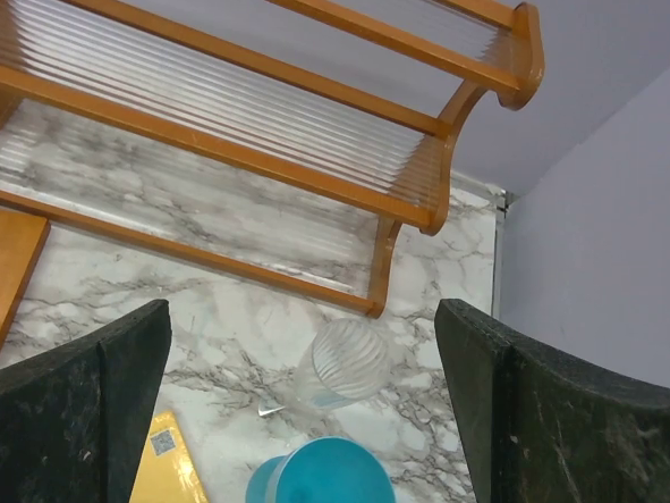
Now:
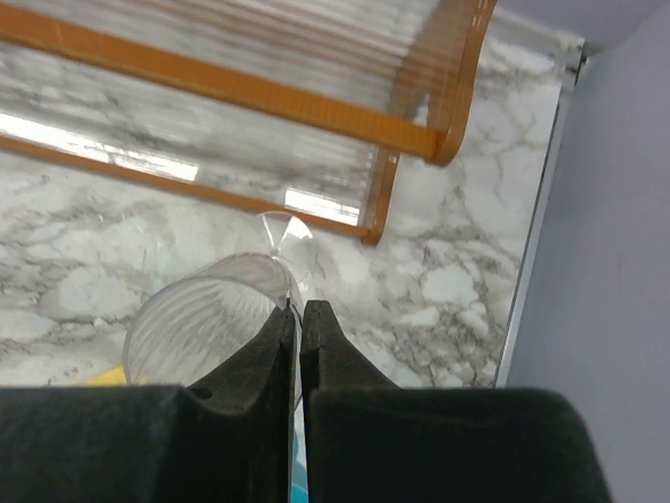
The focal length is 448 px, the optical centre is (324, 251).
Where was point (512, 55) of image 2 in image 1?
[459, 195]
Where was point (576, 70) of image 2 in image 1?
[504, 209]
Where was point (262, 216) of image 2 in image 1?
[287, 294]
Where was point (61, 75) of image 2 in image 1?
[141, 186]
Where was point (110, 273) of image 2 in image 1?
hidden
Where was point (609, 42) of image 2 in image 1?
[522, 191]
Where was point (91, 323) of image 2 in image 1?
hidden
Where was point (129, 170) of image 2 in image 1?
[190, 249]
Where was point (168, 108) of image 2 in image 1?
[218, 213]
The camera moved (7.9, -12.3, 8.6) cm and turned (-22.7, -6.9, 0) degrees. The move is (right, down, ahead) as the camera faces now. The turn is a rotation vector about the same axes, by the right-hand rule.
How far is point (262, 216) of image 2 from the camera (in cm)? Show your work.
Same point in image 1: (287, 294)
Lens distortion: small
With the camera's turn undone = (287, 294) rotated by (22.7, 6.9, 0) degrees = (341, 112)
Disparity in y = 112 - 216 = -104 px
Pixels from centre = 112 - 251 = -139 px
Depth = (focal length * move down - pixels from centre * move ahead) / disparity = (448 * (-12.3) - (-139) * 8.6) / (-104) = (-5510.4 - (-1195.4)) / (-104) = -4315 / (-104) = 41.5 cm
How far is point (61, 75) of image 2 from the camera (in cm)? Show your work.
Same point in image 1: (141, 186)
Lens distortion: small
With the camera's turn undone = (141, 186) rotated by (22.7, 6.9, 0) degrees = (180, -10)
Disparity in x = 180 - 61 = 119 px
Pixels from centre = 180 - 324 = -144 px
Depth = (focal length * move right - pixels from centre * move ahead) / disparity = (448 * 7.9 - (-144) * 8.6) / 119 = (3539.2 - (-1238.4)) / 119 = 4777.6 / 119 = 40.1 cm
